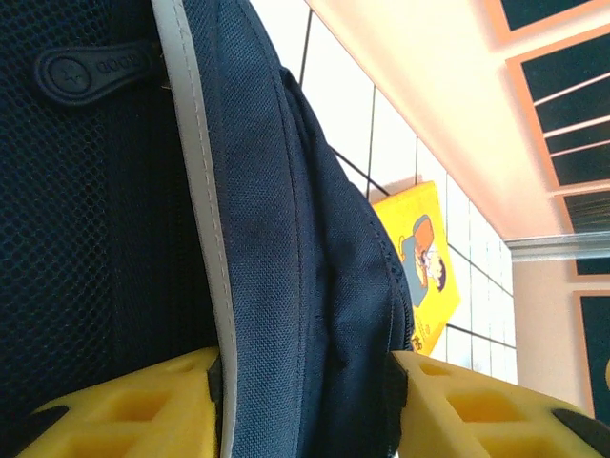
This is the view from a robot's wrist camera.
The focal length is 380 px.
distance from camera to point (373, 258)?
[1] 0.07 metres
[2] 0.14 metres
2
Point (602, 150) is it farther from camera than point (247, 240)?
[1] Yes
[2] No
1
Between point (464, 72) and point (602, 150), what's the distance?
[1] 0.50 metres
[2] 0.25 metres
2
Which has the larger distance to the camera, point (464, 72) or point (128, 97)?
[1] point (128, 97)
[2] point (464, 72)
2
point (259, 405) vs point (531, 275), which is further away
[1] point (531, 275)
[2] point (259, 405)
1
